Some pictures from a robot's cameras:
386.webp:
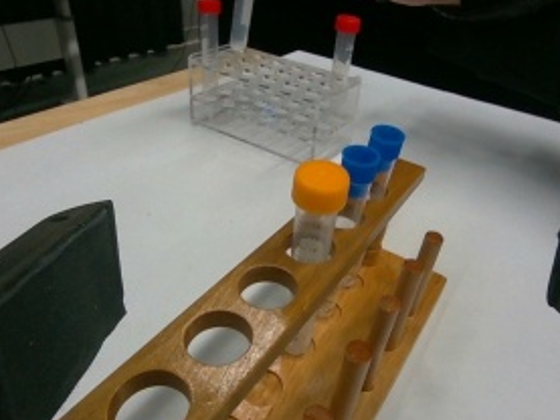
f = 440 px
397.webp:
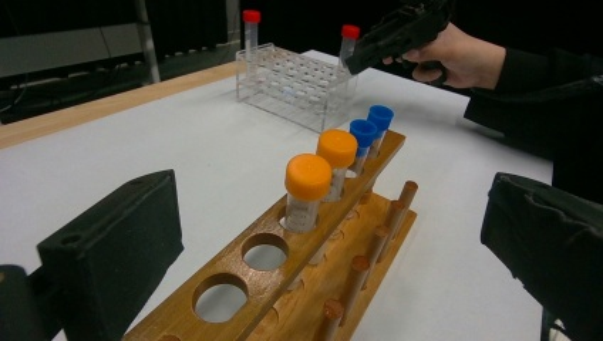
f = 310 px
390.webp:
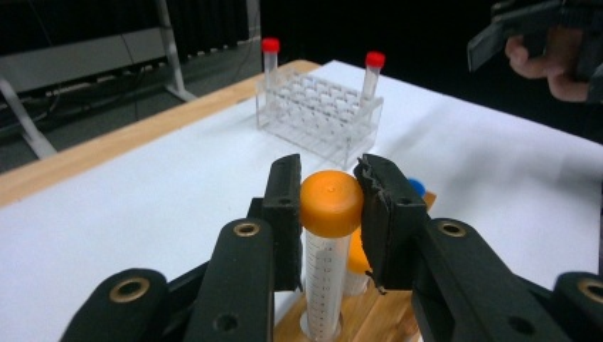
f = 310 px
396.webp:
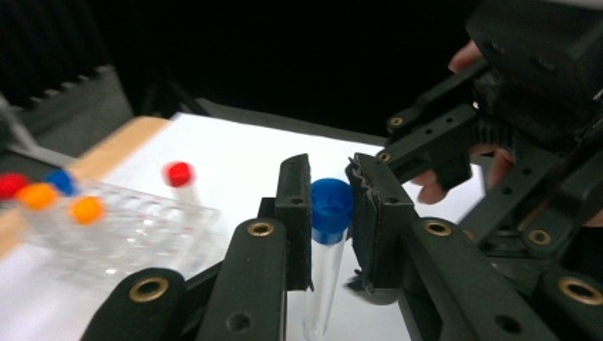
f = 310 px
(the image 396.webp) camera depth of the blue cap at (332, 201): 9.0 cm
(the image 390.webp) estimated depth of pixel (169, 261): 27.9 cm
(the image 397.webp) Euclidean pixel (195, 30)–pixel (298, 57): 229.7 cm
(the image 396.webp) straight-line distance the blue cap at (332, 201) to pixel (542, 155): 8.7 cm
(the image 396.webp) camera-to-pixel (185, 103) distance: 146.0 cm
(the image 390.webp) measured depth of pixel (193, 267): 27.6 cm
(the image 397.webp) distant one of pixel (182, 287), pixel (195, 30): pixel (195, 30)
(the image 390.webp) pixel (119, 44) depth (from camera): 151.8 cm
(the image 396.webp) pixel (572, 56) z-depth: 10.1 cm
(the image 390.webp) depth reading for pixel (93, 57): 145.7 cm
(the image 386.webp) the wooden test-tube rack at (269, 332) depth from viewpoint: 15.2 cm
